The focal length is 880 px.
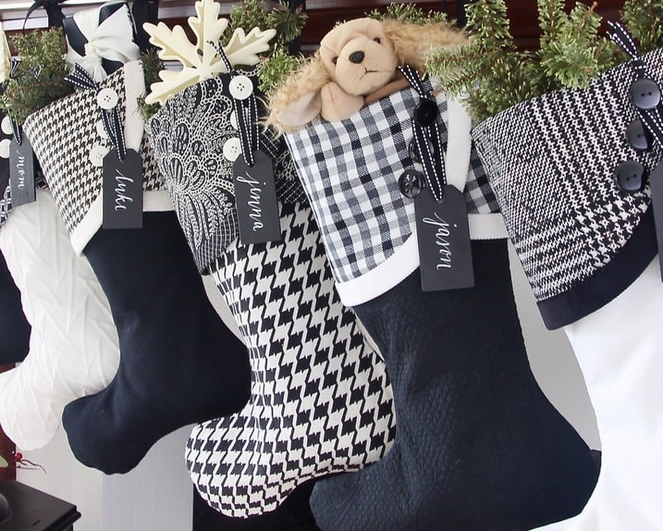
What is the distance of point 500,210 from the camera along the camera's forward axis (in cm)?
76

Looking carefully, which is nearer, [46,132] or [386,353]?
[386,353]

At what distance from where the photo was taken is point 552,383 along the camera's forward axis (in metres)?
1.10

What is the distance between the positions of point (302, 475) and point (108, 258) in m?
0.34

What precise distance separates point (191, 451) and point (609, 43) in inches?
24.2

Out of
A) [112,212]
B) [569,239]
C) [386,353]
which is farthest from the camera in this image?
[112,212]

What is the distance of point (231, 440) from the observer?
950 millimetres

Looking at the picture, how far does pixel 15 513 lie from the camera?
159cm

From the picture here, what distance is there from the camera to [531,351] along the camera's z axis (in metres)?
1.10

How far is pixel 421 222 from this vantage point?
0.76 m

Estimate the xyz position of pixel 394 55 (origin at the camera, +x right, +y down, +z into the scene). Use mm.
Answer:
(53, -178, 738)

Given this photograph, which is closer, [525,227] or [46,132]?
[525,227]

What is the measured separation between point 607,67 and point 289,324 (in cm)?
40

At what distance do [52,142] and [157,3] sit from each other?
0.20m

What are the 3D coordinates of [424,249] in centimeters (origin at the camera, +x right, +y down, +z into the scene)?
(8, -1, 76)

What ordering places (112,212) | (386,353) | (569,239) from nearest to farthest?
(569,239), (386,353), (112,212)

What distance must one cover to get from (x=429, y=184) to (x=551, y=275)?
5.1 inches

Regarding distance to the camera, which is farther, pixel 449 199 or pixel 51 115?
pixel 51 115

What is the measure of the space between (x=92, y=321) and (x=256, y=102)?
430 mm

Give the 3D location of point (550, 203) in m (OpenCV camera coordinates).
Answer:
(0.17, -0.05, 0.68)

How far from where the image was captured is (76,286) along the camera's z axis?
1.13 meters

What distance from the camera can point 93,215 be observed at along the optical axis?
101 centimetres

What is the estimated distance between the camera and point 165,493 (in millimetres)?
1375
